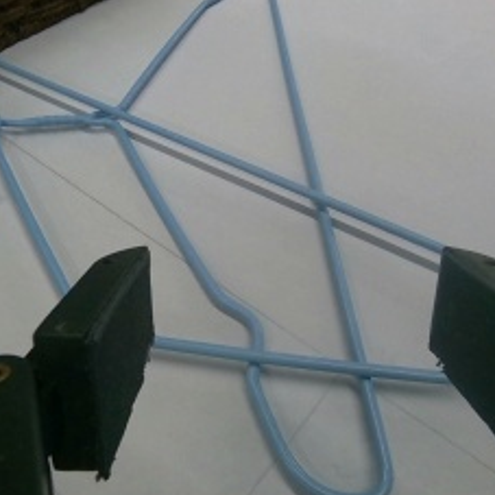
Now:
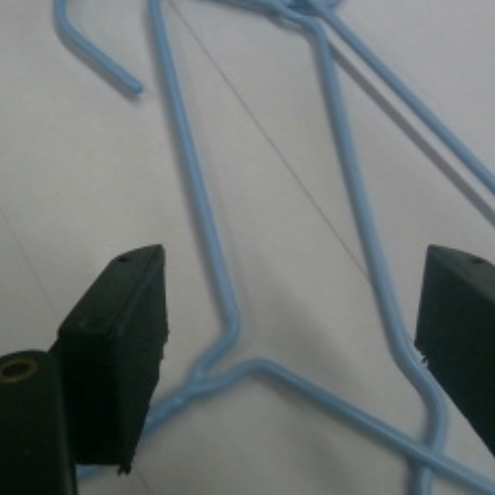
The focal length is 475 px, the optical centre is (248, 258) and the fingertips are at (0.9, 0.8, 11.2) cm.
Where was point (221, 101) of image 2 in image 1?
[54, 186]
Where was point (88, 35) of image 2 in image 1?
out of view
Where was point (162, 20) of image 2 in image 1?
[4, 152]
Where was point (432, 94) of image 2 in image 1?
[208, 137]
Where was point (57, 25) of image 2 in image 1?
out of view
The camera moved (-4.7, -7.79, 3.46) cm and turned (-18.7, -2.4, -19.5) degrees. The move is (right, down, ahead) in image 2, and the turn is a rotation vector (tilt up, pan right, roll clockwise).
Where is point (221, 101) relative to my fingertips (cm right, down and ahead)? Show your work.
Match in image 1: (54, 186)
Lens distortion: small
Without the rotation = (54, 186) rotated by (18.7, 2.4, 19.5) degrees = (120, -50)
Disparity in y = -50 - 101 = -151 px
Pixels from centre = -50 - 258 = -308 px
Depth = (focal length * move down - pixels from centre * move ahead) / disparity = (475 * (-7.79) - (-308) * 3.46) / (-151) = (-3700.25 - (-1065.68)) / (-151) = -2634.57 / (-151) = 17.4 cm
Right of the camera = (x - centre x) * depth / focal length = (221 - 248) * 17.4 / 475 = -1.0 cm
Down from the camera = (y - centre y) * depth / focal length = (101 - 258) * 17.4 / 475 = -5.8 cm
Offset = (right, down, depth) - fingertips = (-1.0, -5.8, 17.4) - (0.9, 0.8, 11.2) = (-1.9, -6.6, 6.2) cm
Is that point where the fingertips would close? no
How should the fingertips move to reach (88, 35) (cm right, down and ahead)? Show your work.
Match in image 1: out of view, so can't triangulate
Depth ≈ 17.8 cm
Right of the camera = (x - centre x) * depth / focal length = (88 - 248) * 17.8 / 475 = -6.0 cm
Down from the camera = (y - centre y) * depth / focal length = (35 - 258) * 17.8 / 475 = -8.4 cm
Offset = (right, down, depth) - fingertips = (-6.0, -8.4, 17.8) - (0.9, 0.8, 11.2) = (-6.9, -9.2, 6.6) cm
Is that point where the fingertips would close? no
